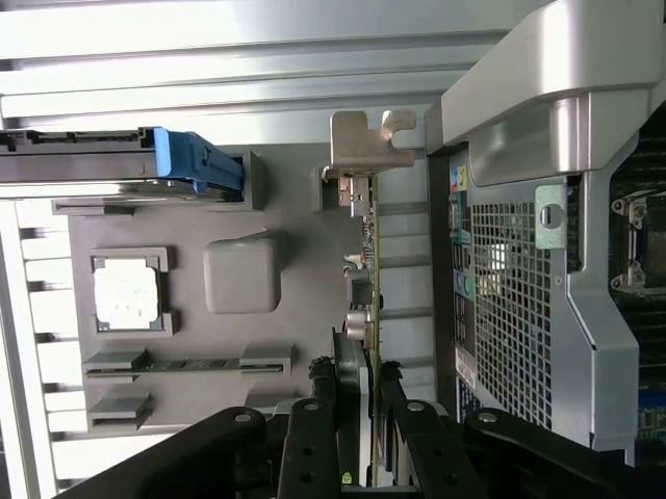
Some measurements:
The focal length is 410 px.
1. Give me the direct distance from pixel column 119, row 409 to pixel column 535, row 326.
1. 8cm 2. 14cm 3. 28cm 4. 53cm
3.
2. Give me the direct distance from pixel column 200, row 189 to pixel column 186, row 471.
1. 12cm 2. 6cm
1.
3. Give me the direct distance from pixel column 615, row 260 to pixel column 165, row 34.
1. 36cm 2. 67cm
1.
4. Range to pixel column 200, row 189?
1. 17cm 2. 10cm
1.
